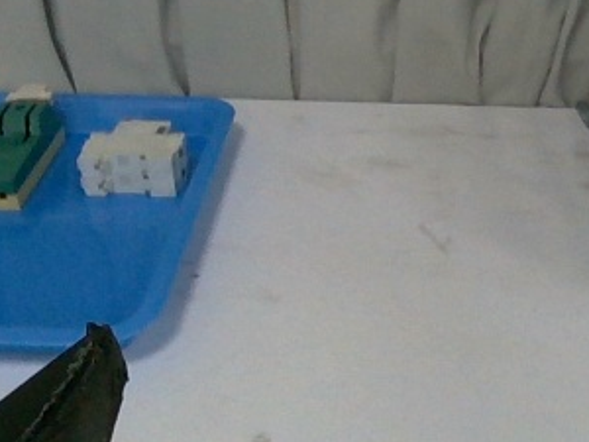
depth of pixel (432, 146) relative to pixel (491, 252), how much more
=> about 13.7 cm
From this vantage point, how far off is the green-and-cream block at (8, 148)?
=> about 68.6 cm
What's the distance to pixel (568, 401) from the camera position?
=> about 43.8 cm
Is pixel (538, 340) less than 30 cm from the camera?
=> no
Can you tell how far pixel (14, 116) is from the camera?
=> about 71.5 cm
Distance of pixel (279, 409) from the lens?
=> about 44.5 cm
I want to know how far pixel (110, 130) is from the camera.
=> about 74.6 cm
